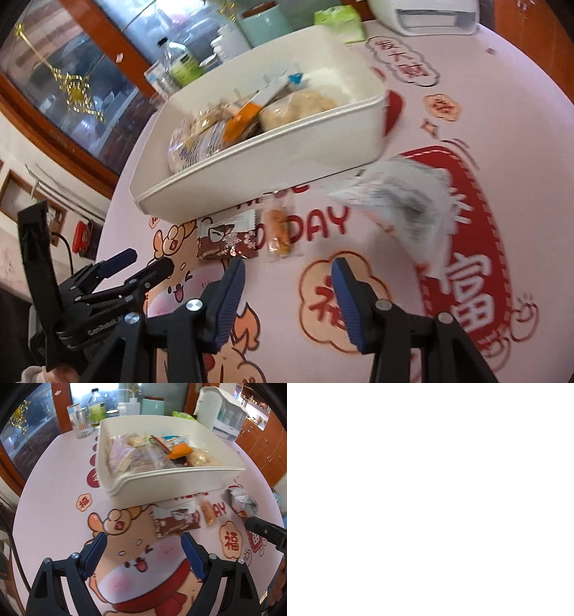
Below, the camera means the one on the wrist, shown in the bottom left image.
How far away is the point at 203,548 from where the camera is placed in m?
0.080

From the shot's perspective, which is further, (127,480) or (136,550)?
(136,550)

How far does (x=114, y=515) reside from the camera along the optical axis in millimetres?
188

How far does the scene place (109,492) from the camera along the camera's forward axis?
135mm

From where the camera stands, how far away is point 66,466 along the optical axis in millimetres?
247

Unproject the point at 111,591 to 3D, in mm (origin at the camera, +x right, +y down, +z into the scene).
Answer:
(-48, 134, 125)

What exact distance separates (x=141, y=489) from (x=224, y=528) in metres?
0.195

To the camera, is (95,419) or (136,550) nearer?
(136,550)

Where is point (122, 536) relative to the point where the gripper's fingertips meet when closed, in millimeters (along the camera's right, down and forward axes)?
(-32, 17, 40)

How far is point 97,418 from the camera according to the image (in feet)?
1.059

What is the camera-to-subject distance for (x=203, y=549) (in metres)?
0.078

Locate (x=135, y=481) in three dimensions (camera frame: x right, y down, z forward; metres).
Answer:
(-0.008, -0.026, 0.127)

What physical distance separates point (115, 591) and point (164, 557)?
9.6 centimetres

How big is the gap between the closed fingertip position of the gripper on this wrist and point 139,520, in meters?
0.056

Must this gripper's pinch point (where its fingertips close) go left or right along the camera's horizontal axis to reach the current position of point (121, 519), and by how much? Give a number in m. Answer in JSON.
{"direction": "left", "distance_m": 0.036}

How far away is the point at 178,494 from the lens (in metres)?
0.196

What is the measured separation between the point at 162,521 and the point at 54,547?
0.207m

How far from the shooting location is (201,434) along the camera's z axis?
27.7 cm

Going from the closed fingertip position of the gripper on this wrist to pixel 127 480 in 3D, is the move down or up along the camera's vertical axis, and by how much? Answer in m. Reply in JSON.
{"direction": "up", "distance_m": 0.061}

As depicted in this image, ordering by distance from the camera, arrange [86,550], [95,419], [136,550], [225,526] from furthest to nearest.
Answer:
[95,419] → [225,526] → [136,550] → [86,550]

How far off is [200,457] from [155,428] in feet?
0.577

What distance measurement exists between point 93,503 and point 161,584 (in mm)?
186

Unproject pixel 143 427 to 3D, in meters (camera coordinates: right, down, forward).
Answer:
(0.002, -0.231, 0.272)

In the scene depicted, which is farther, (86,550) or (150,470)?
(150,470)

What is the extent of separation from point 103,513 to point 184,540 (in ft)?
0.470

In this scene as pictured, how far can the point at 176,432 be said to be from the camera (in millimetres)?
305

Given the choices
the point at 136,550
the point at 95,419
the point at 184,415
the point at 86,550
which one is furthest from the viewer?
the point at 184,415
